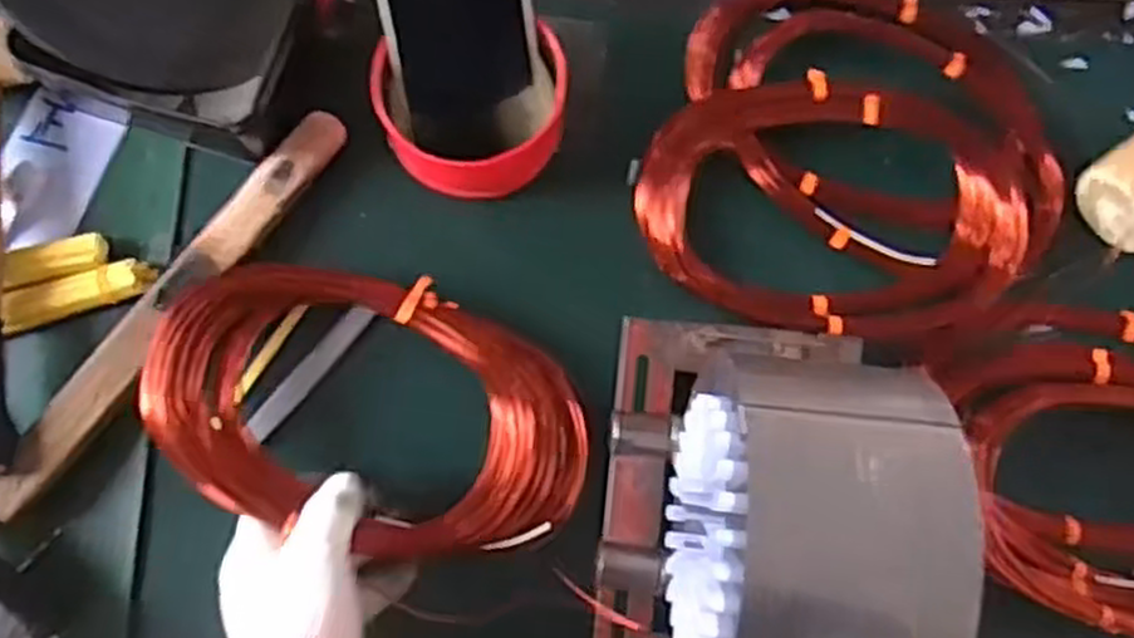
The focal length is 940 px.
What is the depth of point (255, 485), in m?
0.494
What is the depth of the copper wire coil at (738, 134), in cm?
54.7
